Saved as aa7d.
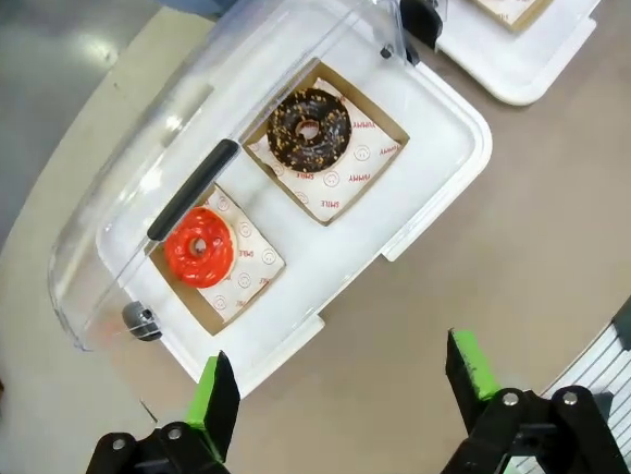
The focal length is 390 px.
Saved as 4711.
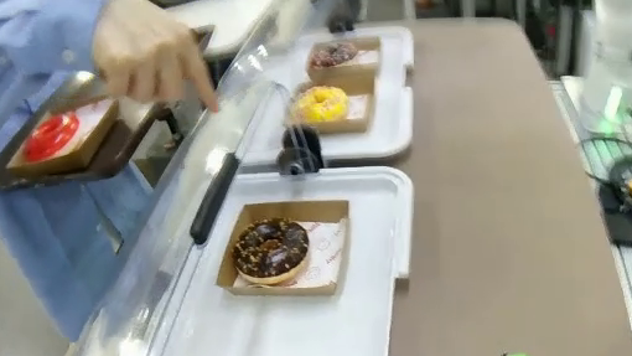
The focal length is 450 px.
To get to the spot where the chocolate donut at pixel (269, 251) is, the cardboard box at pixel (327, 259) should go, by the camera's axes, 0.067 m left, 0.010 m up and 0.011 m back.
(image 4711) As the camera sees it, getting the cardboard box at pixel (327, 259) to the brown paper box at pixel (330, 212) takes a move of 0.002 m right, 0.058 m up and 0.035 m forward.
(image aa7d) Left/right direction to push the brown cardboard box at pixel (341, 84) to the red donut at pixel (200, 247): left.
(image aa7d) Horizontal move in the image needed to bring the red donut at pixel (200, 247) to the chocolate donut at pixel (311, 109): right.
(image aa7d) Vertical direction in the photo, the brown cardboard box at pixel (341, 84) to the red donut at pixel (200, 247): down.
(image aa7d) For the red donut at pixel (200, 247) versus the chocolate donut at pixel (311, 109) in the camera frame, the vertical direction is down.
